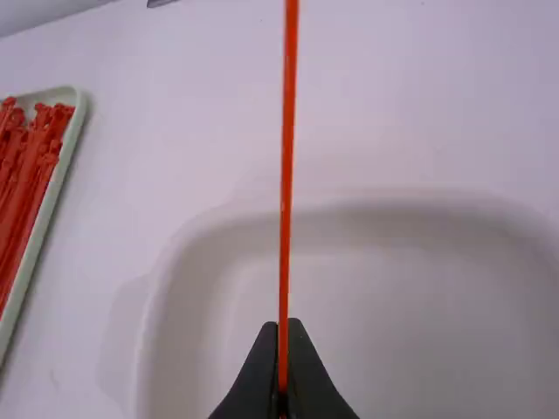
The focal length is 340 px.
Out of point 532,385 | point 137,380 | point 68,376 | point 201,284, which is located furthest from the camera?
point 68,376

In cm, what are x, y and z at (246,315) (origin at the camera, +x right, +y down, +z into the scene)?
(-2.0, 5.9, 19.9)

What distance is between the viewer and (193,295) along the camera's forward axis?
19.8 cm

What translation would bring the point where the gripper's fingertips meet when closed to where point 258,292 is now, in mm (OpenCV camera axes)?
(-14, 12, 107)

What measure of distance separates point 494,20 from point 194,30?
0.240m

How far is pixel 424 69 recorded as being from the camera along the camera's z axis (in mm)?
217

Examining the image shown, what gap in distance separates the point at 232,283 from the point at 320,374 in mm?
151

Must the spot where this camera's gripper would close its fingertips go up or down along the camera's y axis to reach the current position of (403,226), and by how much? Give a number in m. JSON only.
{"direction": "up", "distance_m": 0.028}

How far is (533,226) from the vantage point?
0.134 m

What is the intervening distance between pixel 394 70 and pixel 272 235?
0.136 meters

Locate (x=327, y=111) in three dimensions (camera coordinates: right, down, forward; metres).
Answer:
(0.031, -0.069, 0.231)

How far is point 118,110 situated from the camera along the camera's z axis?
1.008 ft

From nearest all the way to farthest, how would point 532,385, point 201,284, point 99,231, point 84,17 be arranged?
point 532,385, point 201,284, point 99,231, point 84,17

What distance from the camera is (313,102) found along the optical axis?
0.237m

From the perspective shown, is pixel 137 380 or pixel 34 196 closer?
pixel 137 380

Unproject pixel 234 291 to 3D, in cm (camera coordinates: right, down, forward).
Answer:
(-2.8, 4.7, 20.7)

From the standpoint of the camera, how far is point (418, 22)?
0.760 feet

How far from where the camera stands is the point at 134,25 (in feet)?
1.144

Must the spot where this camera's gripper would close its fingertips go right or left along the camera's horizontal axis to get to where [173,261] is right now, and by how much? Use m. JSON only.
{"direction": "left", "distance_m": 0.058}

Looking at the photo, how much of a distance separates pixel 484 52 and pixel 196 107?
203 millimetres

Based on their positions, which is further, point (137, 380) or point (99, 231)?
point (99, 231)

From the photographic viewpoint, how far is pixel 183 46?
0.308 metres

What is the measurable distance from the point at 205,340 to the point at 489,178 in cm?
18.2

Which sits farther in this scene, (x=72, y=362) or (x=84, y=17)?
(x=84, y=17)

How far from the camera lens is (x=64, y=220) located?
0.281 meters

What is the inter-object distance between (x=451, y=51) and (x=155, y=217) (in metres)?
0.229

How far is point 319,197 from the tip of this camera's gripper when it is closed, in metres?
0.089
